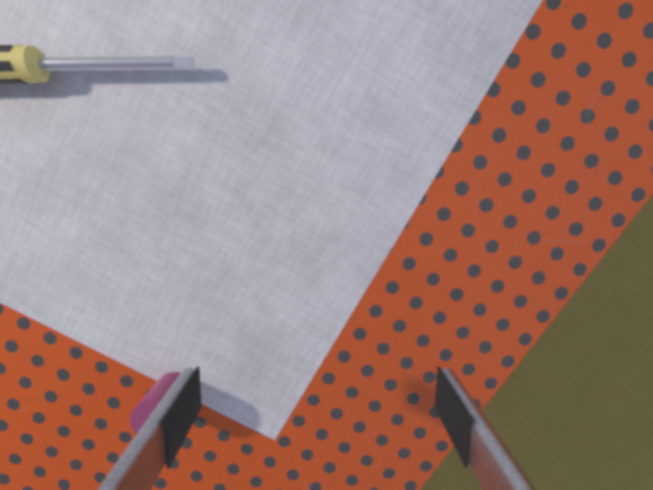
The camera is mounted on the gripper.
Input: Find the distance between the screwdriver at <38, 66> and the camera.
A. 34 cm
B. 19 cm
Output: B. 19 cm
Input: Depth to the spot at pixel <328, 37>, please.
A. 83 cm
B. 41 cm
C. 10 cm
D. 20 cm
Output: D. 20 cm
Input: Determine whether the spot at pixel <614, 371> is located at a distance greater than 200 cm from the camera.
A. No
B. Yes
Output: A. No
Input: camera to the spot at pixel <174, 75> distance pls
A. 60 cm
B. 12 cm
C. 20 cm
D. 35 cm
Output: C. 20 cm
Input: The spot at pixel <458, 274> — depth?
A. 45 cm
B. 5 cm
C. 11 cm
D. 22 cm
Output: D. 22 cm
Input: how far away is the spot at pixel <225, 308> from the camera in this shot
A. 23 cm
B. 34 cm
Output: A. 23 cm
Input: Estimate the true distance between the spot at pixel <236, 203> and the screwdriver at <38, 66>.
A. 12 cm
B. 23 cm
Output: A. 12 cm
